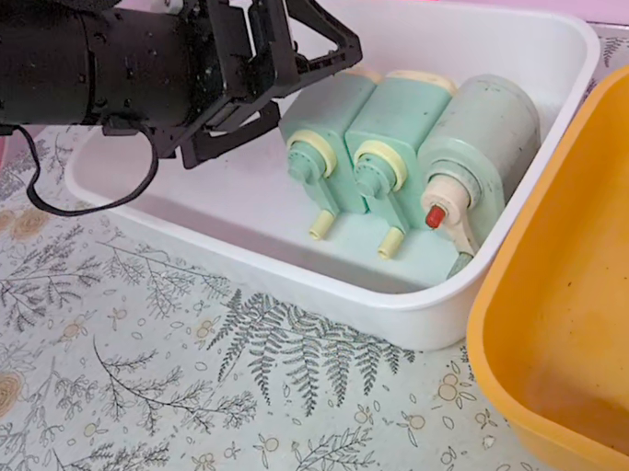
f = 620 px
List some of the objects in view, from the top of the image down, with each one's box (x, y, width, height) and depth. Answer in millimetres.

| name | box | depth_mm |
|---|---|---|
| green plastic bottle | [346, 71, 109, 187] | 379 |
| green plastic bottle | [419, 75, 122, 181] | 342 |

